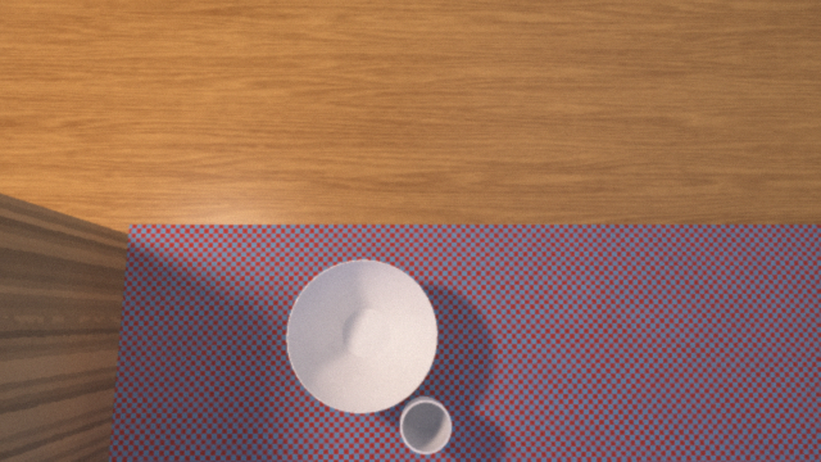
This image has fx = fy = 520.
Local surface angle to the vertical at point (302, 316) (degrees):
30
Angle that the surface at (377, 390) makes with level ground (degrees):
55
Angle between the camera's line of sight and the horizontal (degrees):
80
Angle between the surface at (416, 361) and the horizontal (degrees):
57
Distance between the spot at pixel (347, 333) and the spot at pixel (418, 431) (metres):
0.204
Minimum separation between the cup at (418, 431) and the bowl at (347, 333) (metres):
0.015
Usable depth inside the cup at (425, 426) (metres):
0.095
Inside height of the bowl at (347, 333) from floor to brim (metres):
0.104
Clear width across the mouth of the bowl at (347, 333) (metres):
0.229
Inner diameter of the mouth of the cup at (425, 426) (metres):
0.071
